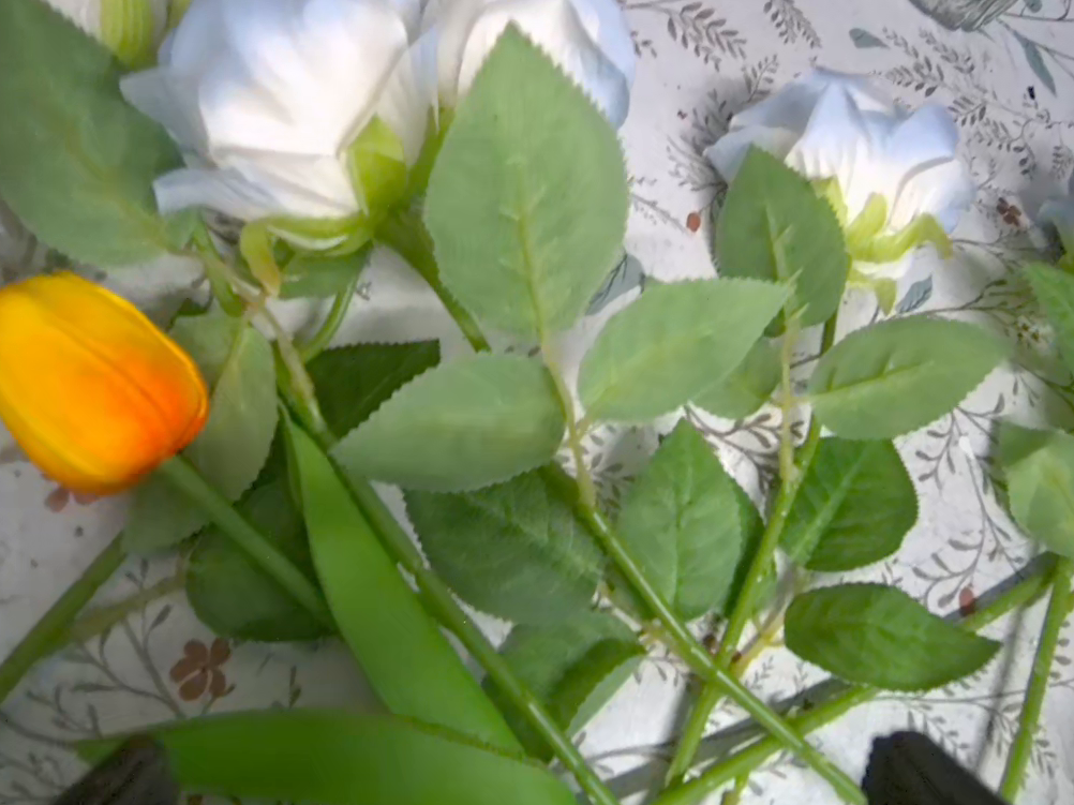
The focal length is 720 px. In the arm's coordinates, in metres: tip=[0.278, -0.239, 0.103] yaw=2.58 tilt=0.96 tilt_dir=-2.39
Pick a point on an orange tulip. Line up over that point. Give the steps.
Orange tulip: at (89, 383)
Spot straight below the gripper: (411, 754)
Error right in the image: about -0.071 m
Error up in the image: about 0.060 m
Image right, in the arm's axes = (cos(yaw), sin(yaw)) = (cos(2.58), sin(2.58)) = (-0.846, 0.533)
Image up, in the arm's axes = (-sin(yaw), cos(yaw)) = (-0.533, -0.846)
Move = error right * image right + error up * image up = -0.071 * (-0.846, 0.533) + 0.060 * (-0.533, -0.846) = (0.028, -0.089) m
Target = tip + move = (0.278, -0.239) + (0.028, -0.089) = (0.306, -0.328) m
Length of the move = sqrt(0.028^2 + (-0.089)^2) = 0.093 m
Already lined up (within 0.02 m)? 0.093 >= 0.02, so no
